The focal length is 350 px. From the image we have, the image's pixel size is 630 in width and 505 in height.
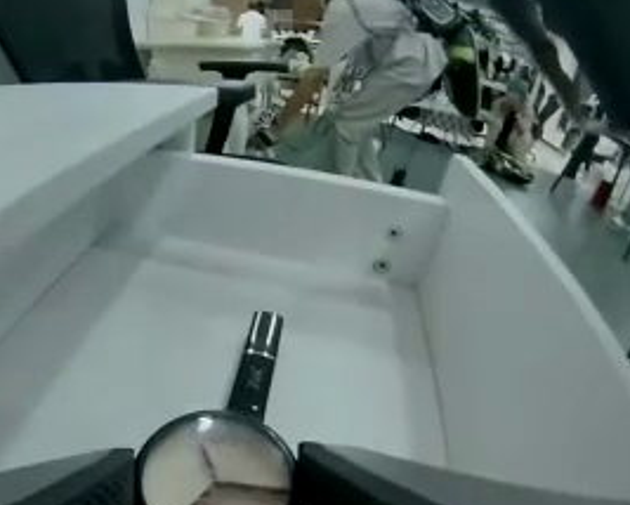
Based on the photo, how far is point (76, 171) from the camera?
0.110m

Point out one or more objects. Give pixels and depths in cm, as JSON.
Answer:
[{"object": "compact", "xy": [253, 359], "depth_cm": 18.3}]

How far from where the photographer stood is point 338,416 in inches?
7.51

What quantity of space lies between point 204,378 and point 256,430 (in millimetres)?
109

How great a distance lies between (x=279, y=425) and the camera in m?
0.176

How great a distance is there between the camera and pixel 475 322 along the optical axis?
208mm

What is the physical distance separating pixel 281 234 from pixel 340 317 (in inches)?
3.37

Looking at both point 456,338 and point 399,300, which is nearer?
point 456,338

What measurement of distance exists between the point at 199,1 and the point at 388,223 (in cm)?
181.4

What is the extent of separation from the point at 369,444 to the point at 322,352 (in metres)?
0.068

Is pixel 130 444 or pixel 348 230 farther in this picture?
pixel 348 230

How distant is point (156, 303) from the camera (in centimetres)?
23.0

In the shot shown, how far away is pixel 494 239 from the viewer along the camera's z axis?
20.6 centimetres

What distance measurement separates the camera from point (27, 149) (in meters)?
0.115

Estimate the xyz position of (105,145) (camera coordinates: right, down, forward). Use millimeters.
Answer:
(-85, -47, 128)

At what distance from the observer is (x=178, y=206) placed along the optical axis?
288 mm

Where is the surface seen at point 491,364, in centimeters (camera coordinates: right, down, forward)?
(9.3, 5.5, 17.8)

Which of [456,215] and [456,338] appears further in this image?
[456,215]
